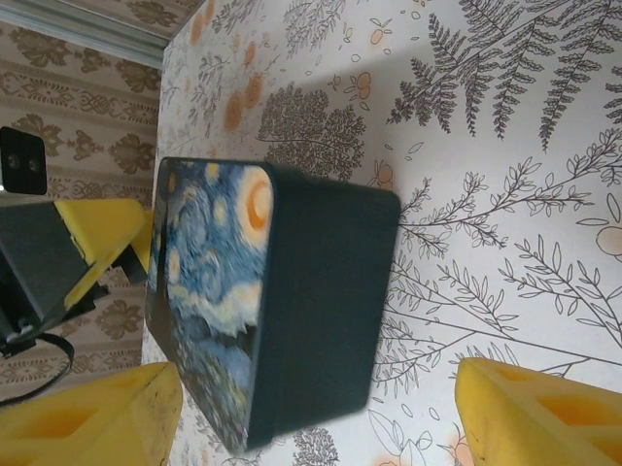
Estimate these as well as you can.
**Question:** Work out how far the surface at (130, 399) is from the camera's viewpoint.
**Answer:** 0.072 m

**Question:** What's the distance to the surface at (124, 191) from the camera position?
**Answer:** 0.640 m

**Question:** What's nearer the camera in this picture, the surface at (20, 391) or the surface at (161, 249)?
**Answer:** the surface at (161, 249)

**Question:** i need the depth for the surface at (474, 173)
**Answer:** 0.161 m

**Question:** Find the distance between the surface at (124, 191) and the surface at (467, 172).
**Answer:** 0.615 m

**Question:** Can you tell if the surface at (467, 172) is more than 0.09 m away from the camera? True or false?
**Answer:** true

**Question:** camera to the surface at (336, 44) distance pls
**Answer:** 0.241 m

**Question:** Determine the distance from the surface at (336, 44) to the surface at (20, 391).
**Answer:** 0.667 m

